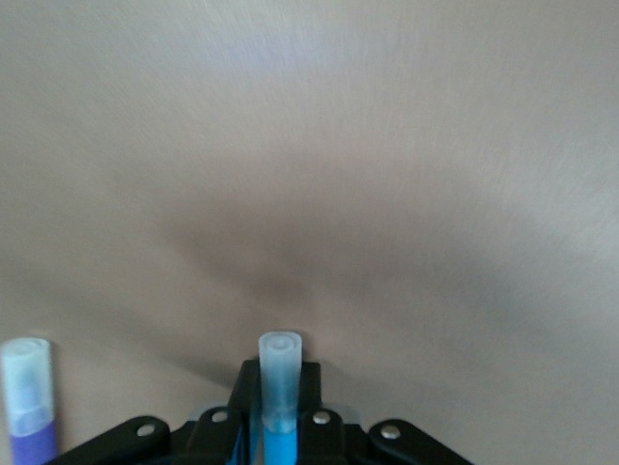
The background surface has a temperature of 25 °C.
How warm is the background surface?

The background surface is at 25 °C.

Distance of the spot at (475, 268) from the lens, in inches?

5.9 in

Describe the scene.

A plain grey-beige surface with soft, blurry shadows fills most of the view. At the bottom are black gripper parts with silver screws, and a bright blue marker-like object with a translucent end stands between them. A similar purple one is at the lower left.

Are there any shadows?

Yes, soft ones.

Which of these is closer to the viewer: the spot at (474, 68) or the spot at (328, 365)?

The spot at (474, 68)

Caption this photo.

Gripper and two marker-like objects by a plain surface

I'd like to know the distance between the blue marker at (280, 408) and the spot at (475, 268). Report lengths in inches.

3.4 in

